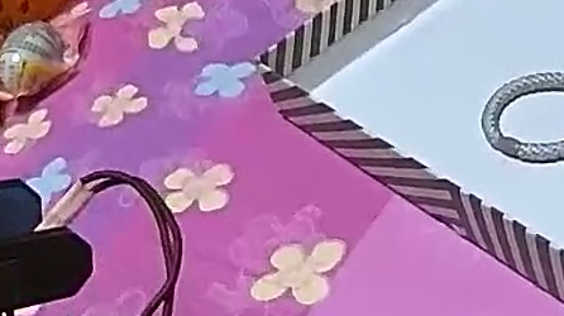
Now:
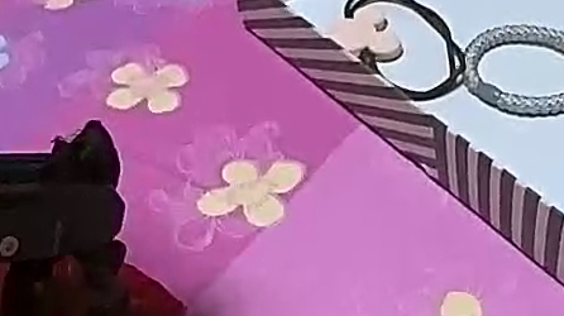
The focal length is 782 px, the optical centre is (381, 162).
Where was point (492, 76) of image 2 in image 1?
[512, 129]
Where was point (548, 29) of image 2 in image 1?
[562, 74]
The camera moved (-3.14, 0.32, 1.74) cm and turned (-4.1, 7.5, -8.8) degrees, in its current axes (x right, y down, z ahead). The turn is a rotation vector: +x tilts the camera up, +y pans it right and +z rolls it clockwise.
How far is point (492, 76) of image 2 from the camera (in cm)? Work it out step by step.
In image 1: (512, 129)
Lens distortion: small
With the camera's turn undone = (512, 129) rotated by (4.1, -7.5, 8.8) degrees = (417, 86)
Parallax in x = 417 - 492 = -75 px
Pixels from centre = 417 - 381 = 36 px
Depth = (focal length * move right - pixels from centre * move ahead) / parallax = (782 * (-3.14) - 36 * 1.74) / (-75) = (-2455.48 - 62.64) / (-75) = -2518.12 / (-75) = 33.6 cm
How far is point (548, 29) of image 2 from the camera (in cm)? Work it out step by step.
In image 1: (562, 74)
Lens distortion: small
With the camera's turn undone = (562, 74) rotated by (4.1, -7.5, 8.8) degrees = (474, 40)
Parallax in x = 474 - 548 = -74 px
Pixels from centre = 474 - 381 = 93 px
Depth = (focal length * move right - pixels from centre * move ahead) / parallax = (782 * (-3.14) - 93 * 1.74) / (-74) = (-2455.48 - 161.82) / (-74) = -2617.3 / (-74) = 35.4 cm
